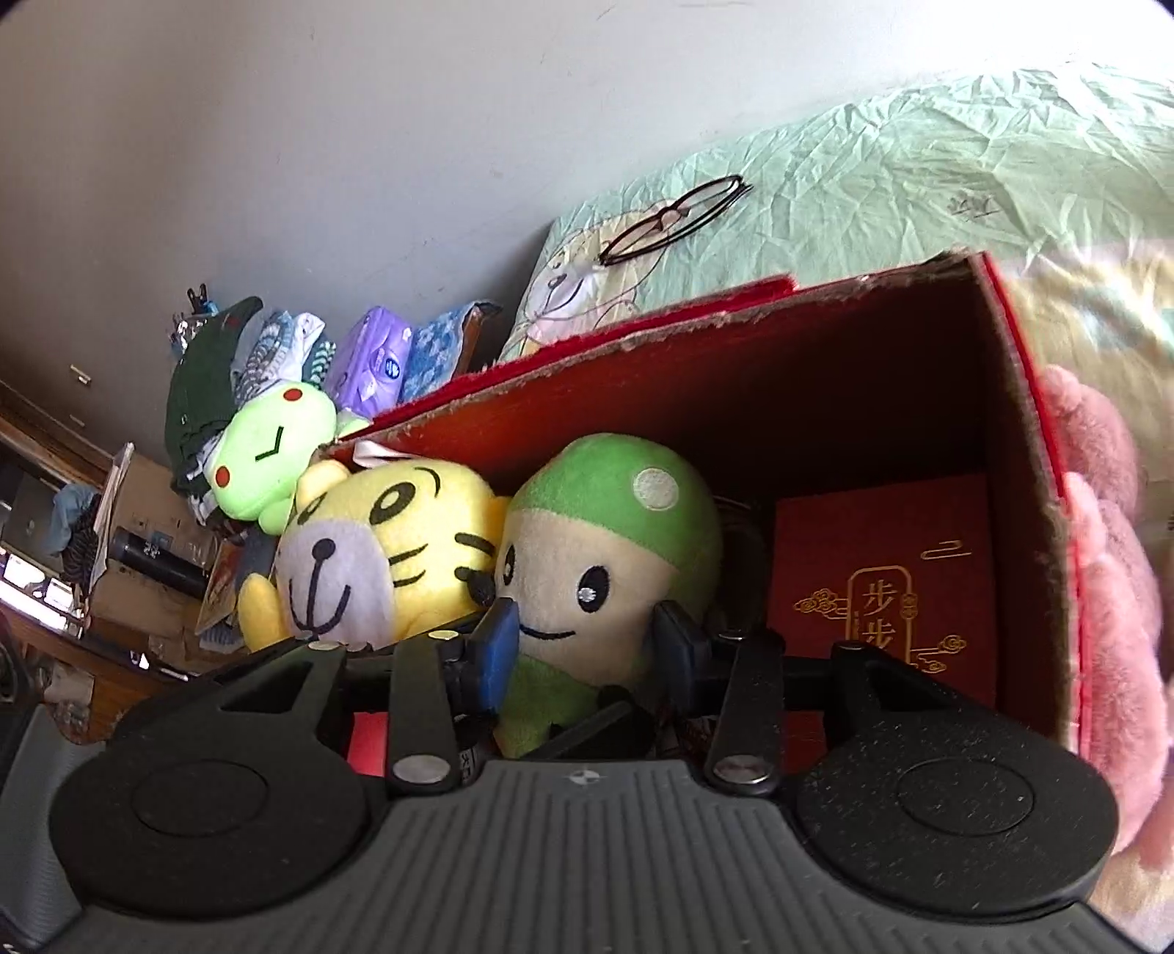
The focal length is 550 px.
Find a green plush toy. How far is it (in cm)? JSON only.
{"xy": [613, 531], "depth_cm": 15.4}
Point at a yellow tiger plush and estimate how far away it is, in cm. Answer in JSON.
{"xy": [381, 548], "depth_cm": 18.5}
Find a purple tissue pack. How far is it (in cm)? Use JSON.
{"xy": [365, 379], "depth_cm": 53.1}
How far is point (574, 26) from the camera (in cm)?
34.7
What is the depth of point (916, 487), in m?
0.164
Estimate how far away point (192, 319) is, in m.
0.713
